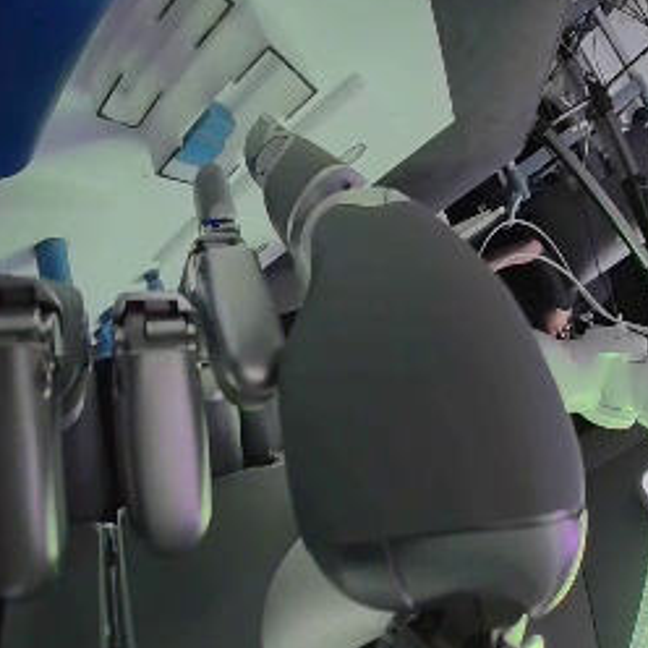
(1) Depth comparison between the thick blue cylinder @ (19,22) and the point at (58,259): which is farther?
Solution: the point at (58,259)
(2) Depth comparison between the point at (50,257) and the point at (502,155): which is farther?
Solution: the point at (502,155)
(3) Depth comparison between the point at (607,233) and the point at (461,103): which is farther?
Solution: the point at (607,233)
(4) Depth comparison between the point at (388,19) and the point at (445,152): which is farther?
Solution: the point at (445,152)
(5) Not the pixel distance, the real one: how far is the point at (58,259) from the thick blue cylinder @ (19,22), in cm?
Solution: around 11.3 cm
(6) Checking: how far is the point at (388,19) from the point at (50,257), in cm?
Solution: around 18.7 cm
